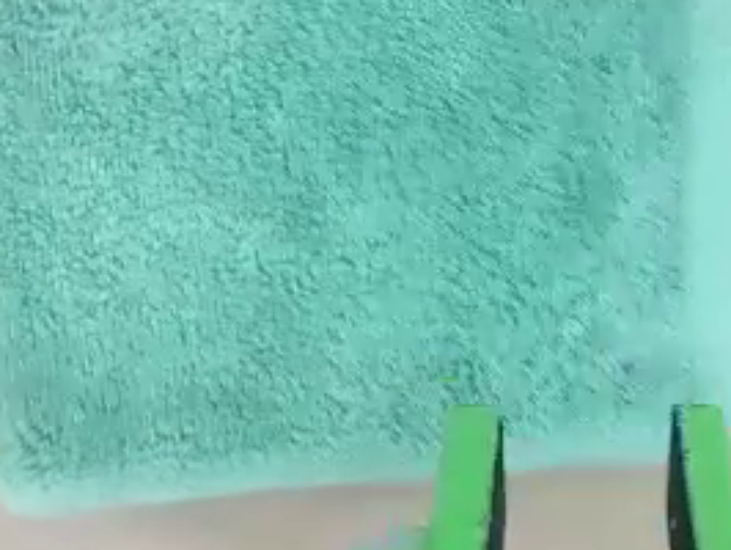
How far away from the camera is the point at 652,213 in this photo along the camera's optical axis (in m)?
0.196

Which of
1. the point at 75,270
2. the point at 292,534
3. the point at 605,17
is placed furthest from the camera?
the point at 292,534

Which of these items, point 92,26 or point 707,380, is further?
point 707,380

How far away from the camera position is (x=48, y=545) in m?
0.235

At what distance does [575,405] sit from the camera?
0.695 feet

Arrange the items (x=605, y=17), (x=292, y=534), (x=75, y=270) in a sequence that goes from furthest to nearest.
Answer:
(x=292, y=534), (x=75, y=270), (x=605, y=17)

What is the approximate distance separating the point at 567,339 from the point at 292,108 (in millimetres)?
74

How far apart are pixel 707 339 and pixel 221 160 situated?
109mm

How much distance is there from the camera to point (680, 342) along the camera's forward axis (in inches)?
8.10

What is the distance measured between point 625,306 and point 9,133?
0.438 feet

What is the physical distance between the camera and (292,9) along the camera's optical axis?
185mm

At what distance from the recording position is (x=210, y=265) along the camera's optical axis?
20.4cm

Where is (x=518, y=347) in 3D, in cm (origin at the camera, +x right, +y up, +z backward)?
(3.2, -1.5, -20.7)

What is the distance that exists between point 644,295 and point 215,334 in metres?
0.091

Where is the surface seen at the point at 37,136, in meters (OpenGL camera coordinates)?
(-0.068, 0.027, -0.197)

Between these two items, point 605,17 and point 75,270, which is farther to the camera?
point 75,270

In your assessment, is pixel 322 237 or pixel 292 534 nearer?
pixel 322 237

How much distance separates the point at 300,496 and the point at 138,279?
0.202 feet

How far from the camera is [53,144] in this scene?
19.8 centimetres

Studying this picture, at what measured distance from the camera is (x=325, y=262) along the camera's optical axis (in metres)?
0.203

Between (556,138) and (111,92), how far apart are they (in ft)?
0.292

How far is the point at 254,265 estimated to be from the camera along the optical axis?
0.204m

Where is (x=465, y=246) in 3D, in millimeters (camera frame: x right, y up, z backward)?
(20, 6, -200)
